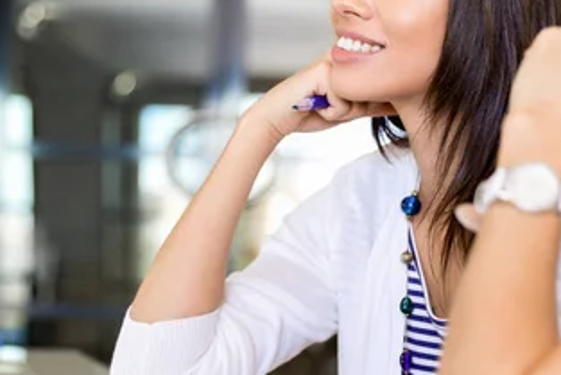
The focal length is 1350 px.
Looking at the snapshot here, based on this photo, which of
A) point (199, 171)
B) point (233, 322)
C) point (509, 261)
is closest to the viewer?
point (509, 261)

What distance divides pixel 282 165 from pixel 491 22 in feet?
9.16

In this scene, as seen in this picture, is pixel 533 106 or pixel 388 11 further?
pixel 388 11

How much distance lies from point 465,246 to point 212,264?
29cm

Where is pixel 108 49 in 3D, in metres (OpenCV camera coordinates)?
(-0.56, -0.45, 4.38)

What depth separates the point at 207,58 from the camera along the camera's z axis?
4382 mm

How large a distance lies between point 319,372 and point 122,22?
130 cm

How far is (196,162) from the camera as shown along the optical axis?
4.36 m

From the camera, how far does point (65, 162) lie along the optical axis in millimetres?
4355

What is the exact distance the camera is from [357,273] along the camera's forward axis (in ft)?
5.48

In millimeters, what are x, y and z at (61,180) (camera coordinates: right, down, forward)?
(-708, -23, 4358)

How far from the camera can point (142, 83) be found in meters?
4.38

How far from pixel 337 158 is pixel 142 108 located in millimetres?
655

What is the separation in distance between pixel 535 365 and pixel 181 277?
0.73 meters

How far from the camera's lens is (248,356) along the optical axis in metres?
1.55

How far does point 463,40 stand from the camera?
63.7 inches

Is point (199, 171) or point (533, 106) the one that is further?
point (199, 171)

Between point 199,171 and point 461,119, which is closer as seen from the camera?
point 461,119

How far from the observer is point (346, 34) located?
170 centimetres

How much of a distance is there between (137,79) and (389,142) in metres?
2.65

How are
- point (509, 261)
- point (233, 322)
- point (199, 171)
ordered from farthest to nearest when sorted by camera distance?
point (199, 171) > point (233, 322) > point (509, 261)

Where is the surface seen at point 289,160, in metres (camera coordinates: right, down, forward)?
(0.03, -0.09, 4.38)

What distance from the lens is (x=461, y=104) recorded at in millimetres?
1624
